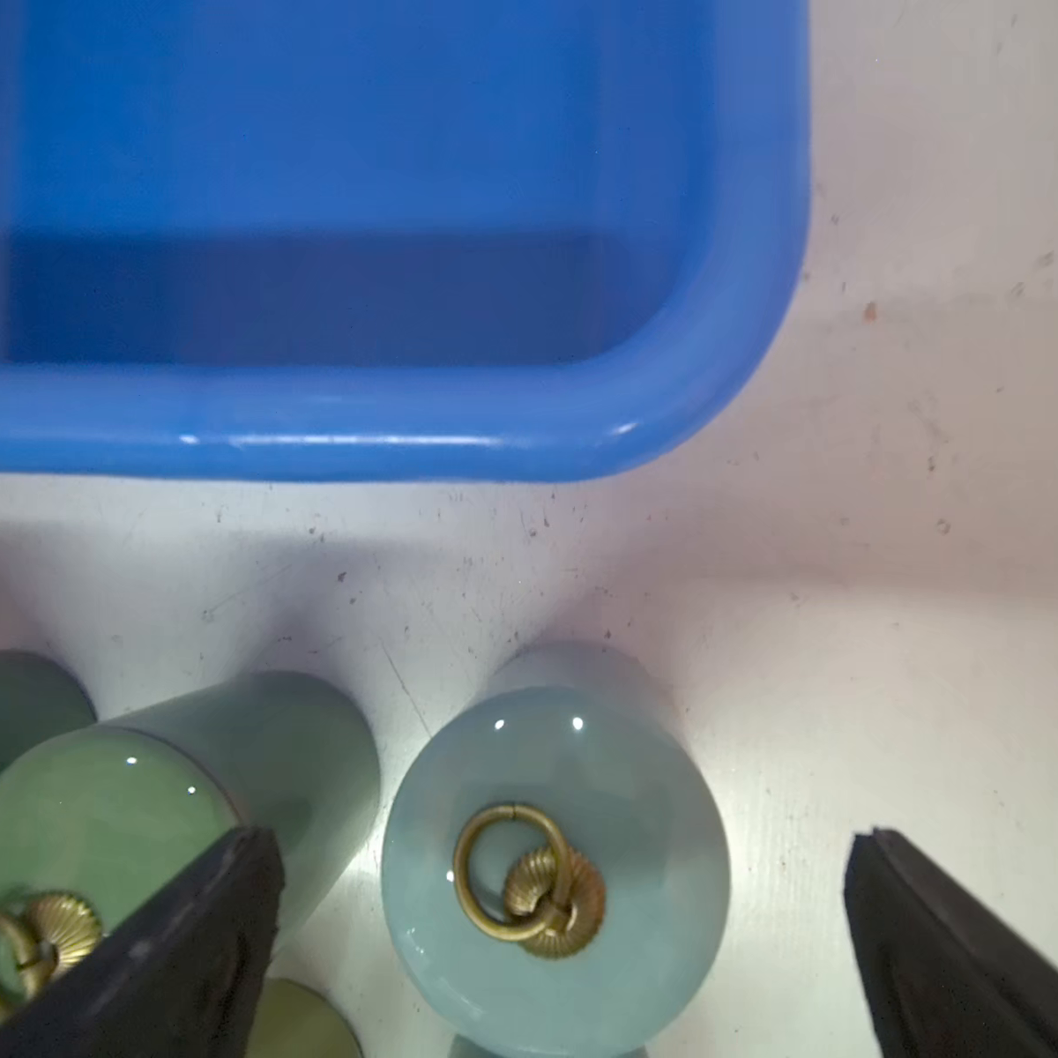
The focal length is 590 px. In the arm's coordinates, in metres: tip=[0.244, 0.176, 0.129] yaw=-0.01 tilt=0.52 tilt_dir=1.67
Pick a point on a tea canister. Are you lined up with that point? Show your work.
Tea canister: at (627, 825)
Spot straight below the gripper: (590, 787)
Offset right in the image ≈ 0.008 m
Offset up in the image ≈ -0.007 m
Image right, in the arm's axes = (cos(yaw), sin(yaw)) = (cos(-0.01), sin(-0.01)) = (1.000, -0.010)
Image up, in the arm's axes = (-sin(yaw), cos(yaw)) = (0.010, 1.000)
Move = offset right · image right + offset up · image up = 0.008 · (1.000, -0.010) + (-0.007) · (0.010, 1.000) = (0.008, -0.007) m
Target = tip + move = (0.244, 0.176) + (0.008, -0.007) = (0.252, 0.169) m
Distance to move = √(0.008² + (-0.007)²) = 0.011 m
Lined up (within 0.02 m)? 0.011 < 0.02, so yes
